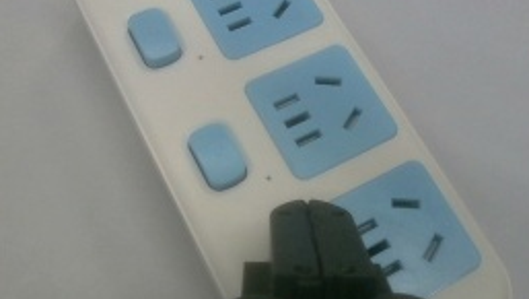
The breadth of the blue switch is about 0.5 inches.
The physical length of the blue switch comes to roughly 0.7 inches.
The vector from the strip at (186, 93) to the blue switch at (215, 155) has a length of 0.8 inches.
